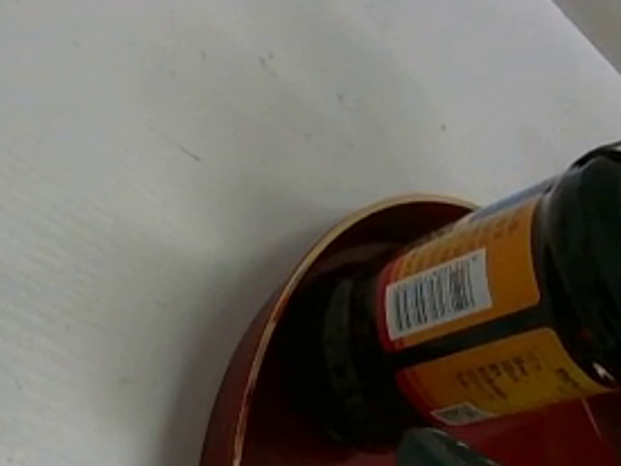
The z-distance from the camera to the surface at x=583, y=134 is 56.3 centimeters.
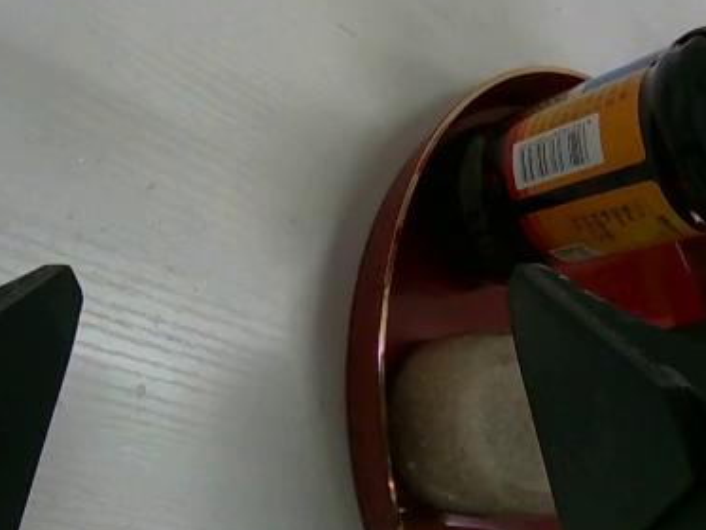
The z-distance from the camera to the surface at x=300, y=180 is 26.4 centimeters.
